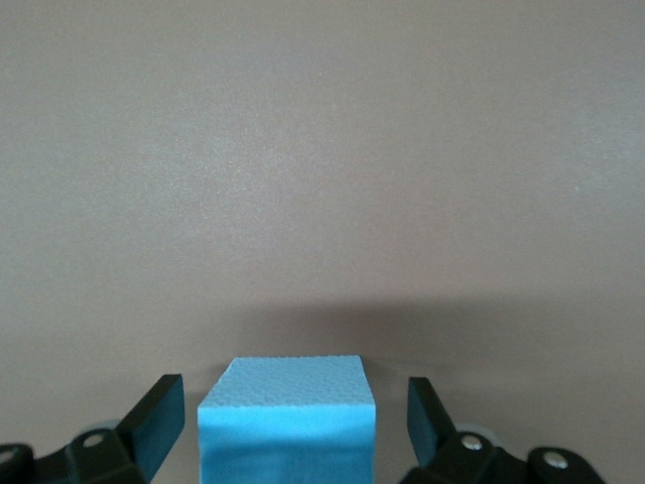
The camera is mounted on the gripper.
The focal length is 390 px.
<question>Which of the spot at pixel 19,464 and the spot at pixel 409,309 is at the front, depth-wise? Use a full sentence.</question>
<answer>Comparing the spot at pixel 19,464 and the spot at pixel 409,309, the smaller distance from the camera belongs to the spot at pixel 19,464.</answer>
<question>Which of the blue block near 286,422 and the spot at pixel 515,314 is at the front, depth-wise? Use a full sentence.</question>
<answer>Comparing the blue block near 286,422 and the spot at pixel 515,314, the smaller distance from the camera belongs to the blue block near 286,422.</answer>
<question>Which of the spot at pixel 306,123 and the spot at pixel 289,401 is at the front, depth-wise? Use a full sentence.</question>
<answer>Comparing the spot at pixel 306,123 and the spot at pixel 289,401, the smaller distance from the camera belongs to the spot at pixel 289,401.</answer>
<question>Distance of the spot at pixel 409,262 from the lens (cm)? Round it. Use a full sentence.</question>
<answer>The z-distance from the camera to the spot at pixel 409,262 is 19 centimetres.</answer>
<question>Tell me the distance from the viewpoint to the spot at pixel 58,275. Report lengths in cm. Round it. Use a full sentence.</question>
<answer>The camera sees the spot at pixel 58,275 at a depth of 18 centimetres.</answer>
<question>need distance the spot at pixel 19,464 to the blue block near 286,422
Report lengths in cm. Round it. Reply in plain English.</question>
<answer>Straight-line distance, the spot at pixel 19,464 to the blue block near 286,422: 7 centimetres.</answer>
